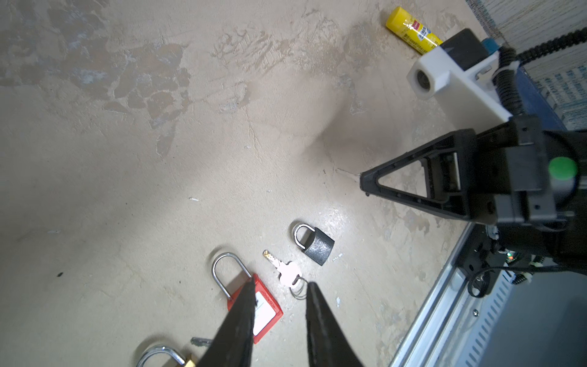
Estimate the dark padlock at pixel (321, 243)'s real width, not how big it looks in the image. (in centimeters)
3.0 centimeters
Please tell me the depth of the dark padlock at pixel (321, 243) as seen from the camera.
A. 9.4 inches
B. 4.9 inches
A
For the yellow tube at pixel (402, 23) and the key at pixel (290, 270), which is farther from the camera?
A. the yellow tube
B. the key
A
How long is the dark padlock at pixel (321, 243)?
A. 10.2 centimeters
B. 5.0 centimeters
B
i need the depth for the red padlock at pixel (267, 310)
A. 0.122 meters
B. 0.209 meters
B
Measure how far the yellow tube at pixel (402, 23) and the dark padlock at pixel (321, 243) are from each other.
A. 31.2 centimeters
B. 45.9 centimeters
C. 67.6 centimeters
A
